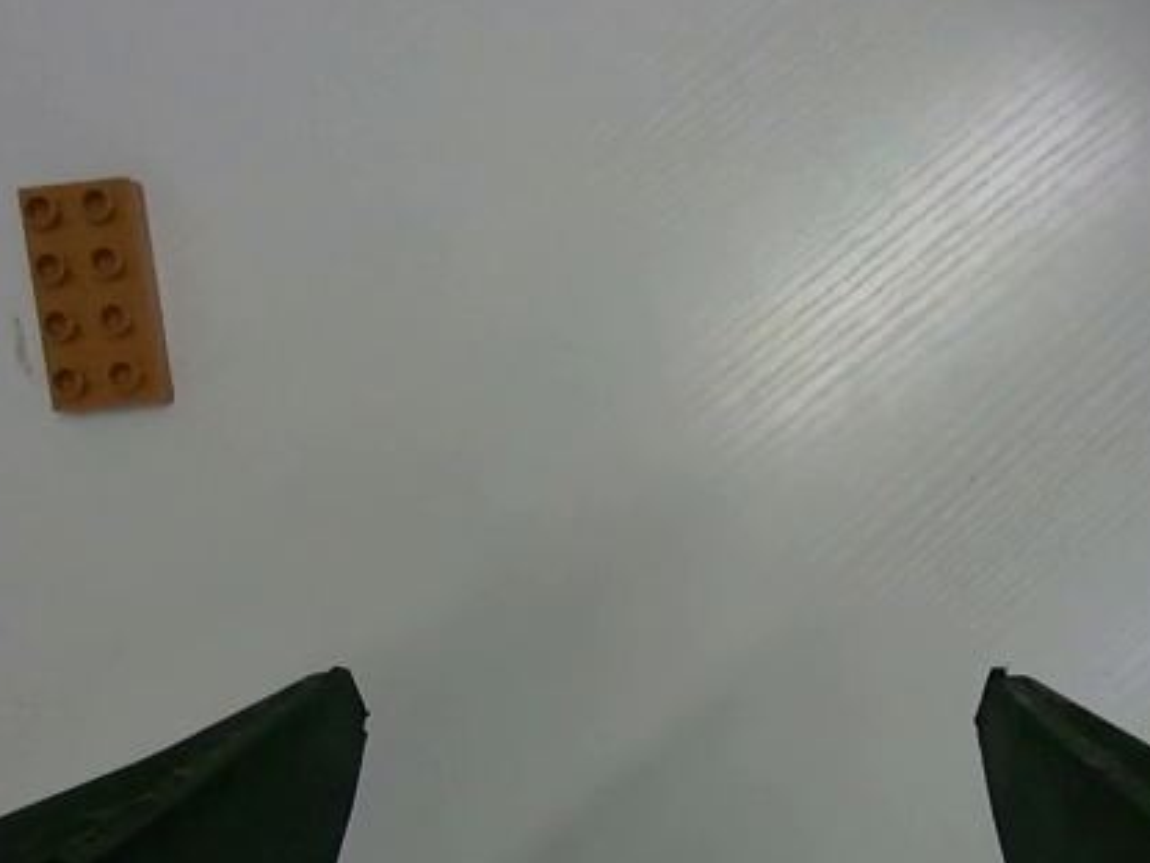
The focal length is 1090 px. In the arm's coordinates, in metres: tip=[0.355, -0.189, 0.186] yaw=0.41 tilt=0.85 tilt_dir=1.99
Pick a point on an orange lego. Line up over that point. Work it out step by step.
Orange lego: pixel (87, 236)
Going straight down, the gripper lands at: (693, 609)
Offset right in the picture ≈ -0.171 m
Offset up in the picture ≈ 0.108 m
Picture right, in the arm's axes = (cos(yaw), sin(yaw)) = (cos(0.41), sin(0.41)) = (0.917, 0.399)
Picture up, in the arm's axes = (-sin(yaw), cos(yaw)) = (-0.399, 0.917)
Move = offset right · picture right + offset up · picture up = -0.171 · (0.917, 0.399) + 0.108 · (-0.399, 0.917) = (-0.200, 0.031) m
New position = tip + move = (0.355, -0.189) + (-0.200, 0.031) = (0.155, -0.158) m
Distance to move = √((-0.200)² + 0.031²) = 0.202 m
Already lined up (within 0.02 m)? 0.202 ≥ 0.02, so no
